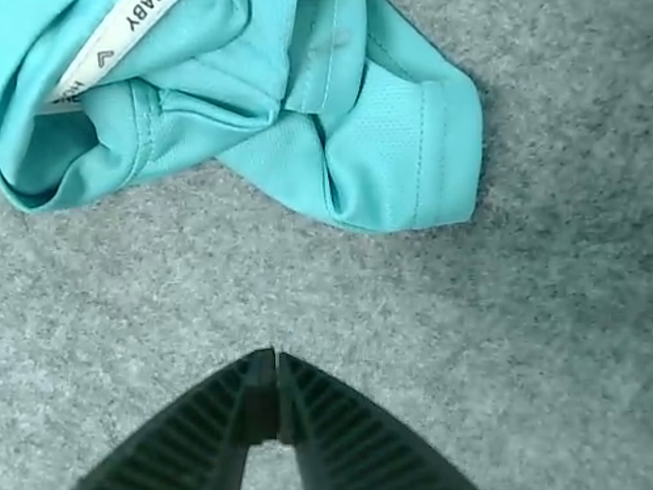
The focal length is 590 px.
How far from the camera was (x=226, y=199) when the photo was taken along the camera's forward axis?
0.205 meters

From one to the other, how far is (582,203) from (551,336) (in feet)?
0.143

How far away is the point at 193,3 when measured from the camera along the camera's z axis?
0.505ft

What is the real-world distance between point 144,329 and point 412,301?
97 mm

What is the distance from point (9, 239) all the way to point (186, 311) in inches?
2.82

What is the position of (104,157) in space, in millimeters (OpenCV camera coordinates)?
(-71, -28, 189)

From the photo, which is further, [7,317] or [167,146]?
[7,317]

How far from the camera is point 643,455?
0.641 ft

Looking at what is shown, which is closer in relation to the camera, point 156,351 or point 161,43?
point 161,43

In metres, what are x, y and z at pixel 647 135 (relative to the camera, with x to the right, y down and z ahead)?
(0.098, -0.033, 0.186)

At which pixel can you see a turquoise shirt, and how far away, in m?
(220, 68), 0.166 m

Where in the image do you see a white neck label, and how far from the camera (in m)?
(130,22), 0.150 m

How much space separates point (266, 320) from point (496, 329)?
78mm

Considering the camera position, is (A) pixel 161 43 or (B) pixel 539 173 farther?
(B) pixel 539 173

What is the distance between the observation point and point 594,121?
18.8 cm

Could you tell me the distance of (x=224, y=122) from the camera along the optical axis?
0.571 feet

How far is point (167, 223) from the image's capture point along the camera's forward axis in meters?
0.208

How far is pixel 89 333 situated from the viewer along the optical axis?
0.710 feet

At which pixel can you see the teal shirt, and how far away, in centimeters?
[234, 93], 17.1 centimeters

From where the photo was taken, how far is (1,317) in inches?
8.65
